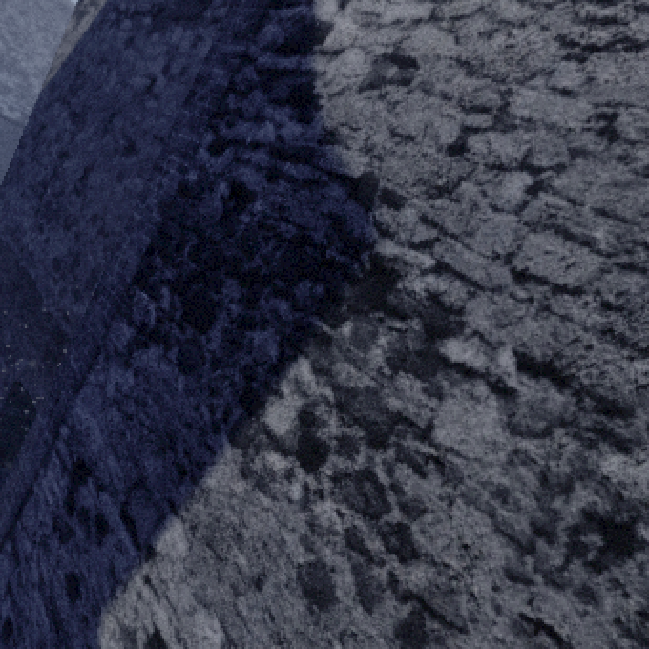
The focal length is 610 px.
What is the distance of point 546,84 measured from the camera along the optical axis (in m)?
2.25

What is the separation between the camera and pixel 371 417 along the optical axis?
2.31 m

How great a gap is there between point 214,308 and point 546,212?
1687 millimetres

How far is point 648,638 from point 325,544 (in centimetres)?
104

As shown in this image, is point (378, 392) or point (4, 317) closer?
point (378, 392)

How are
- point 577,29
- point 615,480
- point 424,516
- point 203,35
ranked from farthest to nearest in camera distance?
point 203,35 → point 577,29 → point 424,516 → point 615,480

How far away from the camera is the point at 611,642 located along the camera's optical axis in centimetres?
162

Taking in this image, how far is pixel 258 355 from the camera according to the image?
9.28 ft

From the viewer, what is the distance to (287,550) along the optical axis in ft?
7.81

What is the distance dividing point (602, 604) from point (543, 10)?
195cm

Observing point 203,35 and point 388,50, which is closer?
point 388,50

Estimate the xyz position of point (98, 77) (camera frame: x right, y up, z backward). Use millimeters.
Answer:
(-2747, 2969, -7191)

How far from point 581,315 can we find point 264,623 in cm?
160

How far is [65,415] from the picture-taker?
399 centimetres

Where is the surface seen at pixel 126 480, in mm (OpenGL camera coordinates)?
(-1117, -877, -3268)

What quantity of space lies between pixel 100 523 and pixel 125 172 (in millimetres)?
3838

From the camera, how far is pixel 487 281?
2.17 meters

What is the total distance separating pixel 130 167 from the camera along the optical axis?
593cm

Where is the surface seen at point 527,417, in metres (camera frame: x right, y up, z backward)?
(0.60, -0.28, -1.94)

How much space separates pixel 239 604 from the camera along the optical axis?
8.07ft

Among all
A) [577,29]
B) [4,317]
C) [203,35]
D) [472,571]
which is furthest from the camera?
[4,317]

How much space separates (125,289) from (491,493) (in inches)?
110

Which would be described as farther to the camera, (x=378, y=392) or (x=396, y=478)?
(x=378, y=392)
